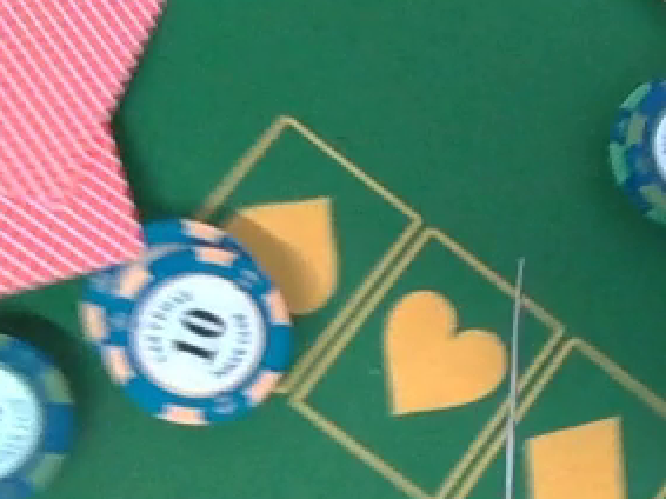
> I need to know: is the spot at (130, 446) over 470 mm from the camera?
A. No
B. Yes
A
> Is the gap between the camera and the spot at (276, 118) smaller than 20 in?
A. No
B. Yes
B
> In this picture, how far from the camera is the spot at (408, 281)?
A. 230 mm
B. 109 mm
A
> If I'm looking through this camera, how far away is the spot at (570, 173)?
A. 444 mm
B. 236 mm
B
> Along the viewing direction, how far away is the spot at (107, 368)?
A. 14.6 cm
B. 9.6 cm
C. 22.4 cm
C
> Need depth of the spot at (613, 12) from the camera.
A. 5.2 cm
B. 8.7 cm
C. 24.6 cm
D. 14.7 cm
C
